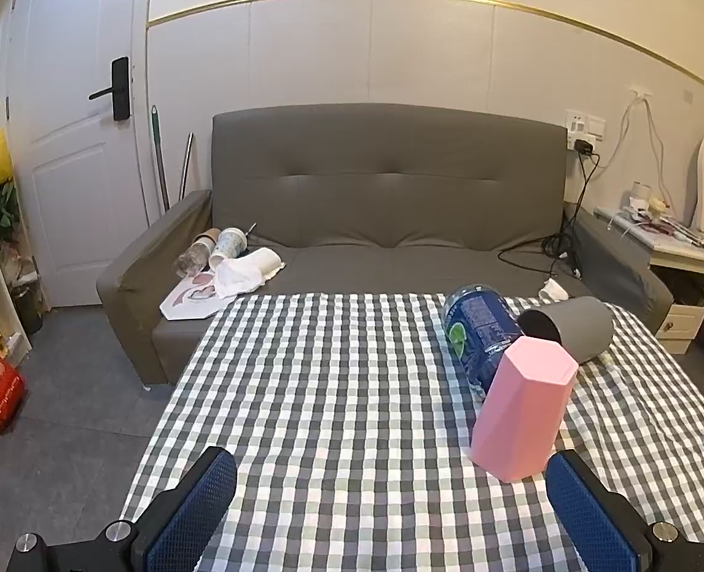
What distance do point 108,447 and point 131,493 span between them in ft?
2.916

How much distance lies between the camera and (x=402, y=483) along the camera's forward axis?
24.6 cm

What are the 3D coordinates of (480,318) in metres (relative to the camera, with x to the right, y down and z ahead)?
(0.116, 0.028, 0.328)

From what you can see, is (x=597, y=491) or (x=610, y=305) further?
(x=610, y=305)

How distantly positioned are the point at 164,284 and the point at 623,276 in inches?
48.70

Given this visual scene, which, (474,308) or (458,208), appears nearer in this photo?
(474,308)

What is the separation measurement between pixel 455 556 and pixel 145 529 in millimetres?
207

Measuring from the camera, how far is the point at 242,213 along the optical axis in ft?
3.936

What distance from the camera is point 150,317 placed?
86.7 centimetres

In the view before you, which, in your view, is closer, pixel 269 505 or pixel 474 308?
pixel 269 505

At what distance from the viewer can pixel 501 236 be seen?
3.855 feet

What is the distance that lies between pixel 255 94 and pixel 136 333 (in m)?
0.853

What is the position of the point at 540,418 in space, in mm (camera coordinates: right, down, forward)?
(122, 83, 213)

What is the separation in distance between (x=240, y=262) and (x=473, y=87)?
93.1cm

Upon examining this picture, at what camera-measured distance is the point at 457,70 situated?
1087 mm

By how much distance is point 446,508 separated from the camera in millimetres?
224

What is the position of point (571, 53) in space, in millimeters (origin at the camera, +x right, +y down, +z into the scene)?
(734, -876, 1000)

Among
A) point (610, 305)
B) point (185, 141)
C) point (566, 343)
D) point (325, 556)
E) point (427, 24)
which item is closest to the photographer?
point (325, 556)

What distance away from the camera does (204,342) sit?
1.339 ft

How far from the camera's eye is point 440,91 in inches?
44.38

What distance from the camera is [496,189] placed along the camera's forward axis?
1134mm

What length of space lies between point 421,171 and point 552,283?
1.733 ft

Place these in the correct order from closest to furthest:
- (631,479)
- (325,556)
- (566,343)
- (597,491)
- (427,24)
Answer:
(597,491)
(325,556)
(631,479)
(566,343)
(427,24)
